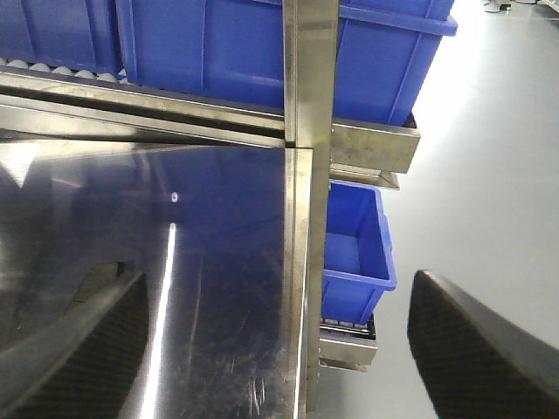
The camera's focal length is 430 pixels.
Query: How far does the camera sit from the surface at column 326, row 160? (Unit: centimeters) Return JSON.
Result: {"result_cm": 60.7}
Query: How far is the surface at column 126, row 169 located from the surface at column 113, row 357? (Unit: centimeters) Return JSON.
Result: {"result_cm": 51.6}
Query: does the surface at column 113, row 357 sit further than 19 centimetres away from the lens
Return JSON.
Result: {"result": false}
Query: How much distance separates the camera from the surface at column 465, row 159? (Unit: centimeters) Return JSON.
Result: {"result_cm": 192.4}
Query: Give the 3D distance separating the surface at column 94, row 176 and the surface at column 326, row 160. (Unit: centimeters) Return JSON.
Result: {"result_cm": 30.8}
